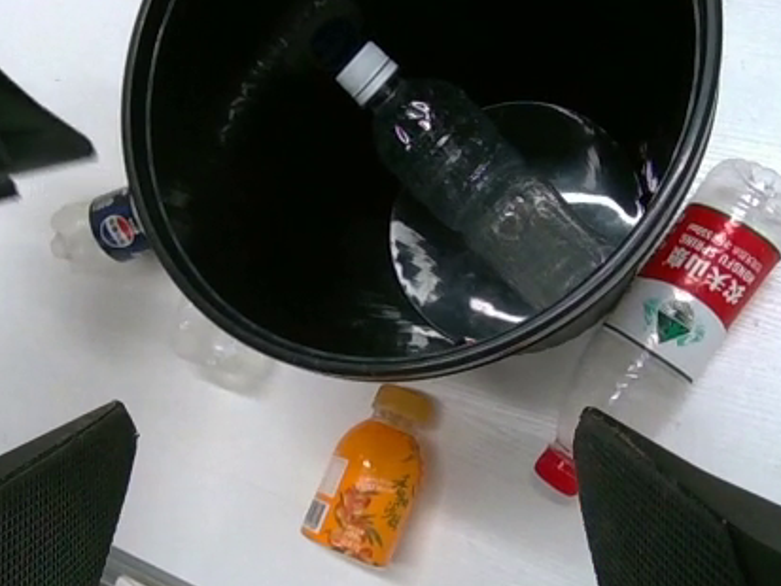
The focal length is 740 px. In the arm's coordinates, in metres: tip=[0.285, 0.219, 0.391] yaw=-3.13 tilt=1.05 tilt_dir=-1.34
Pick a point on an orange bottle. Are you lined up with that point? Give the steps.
Orange bottle: at (358, 511)
Going straight down, the gripper lands at: (572, 422)
Gap right in the image ≈ -0.128 m
Gap up in the image ≈ -0.058 m
Image right, in the arm's axes = (cos(yaw), sin(yaw)) = (cos(-3.13), sin(-3.13)) = (-1.000, -0.012)
Image up, in the arm's axes = (-sin(yaw), cos(yaw)) = (0.012, -1.000)
Move = gap right * image right + gap up * image up = -0.128 * (-1.000, -0.012) + (-0.058) * (0.012, -1.000) = (0.127, 0.060) m
Goal = tip + move = (0.285, 0.219) + (0.127, 0.060) = (0.412, 0.279) m
Distance to move = sqrt(0.127^2 + 0.060^2) = 0.140 m
Lined up (within 0.02 m)? 0.140 >= 0.02, so no
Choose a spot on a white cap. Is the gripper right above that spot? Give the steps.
White cap: at (371, 67)
Going straight down, the gripper lands at: (572, 422)
Gap right in the image ≈ -0.088 m
Gap up in the image ≈ 0.197 m
Image right, in the arm's axes = (cos(yaw), sin(yaw)) = (cos(-3.13), sin(-3.13)) = (-1.000, -0.012)
Image up, in the arm's axes = (-sin(yaw), cos(yaw)) = (0.012, -1.000)
Move = gap right * image right + gap up * image up = -0.088 * (-1.000, -0.012) + 0.197 * (0.012, -1.000) = (0.090, -0.196) m
Goal = tip + move = (0.285, 0.219) + (0.090, -0.196) = (0.375, 0.023) m
Distance to move = sqrt(0.090^2 + (-0.196)^2) = 0.216 m
Lined up (within 0.02 m)? 0.216 >= 0.02, so no
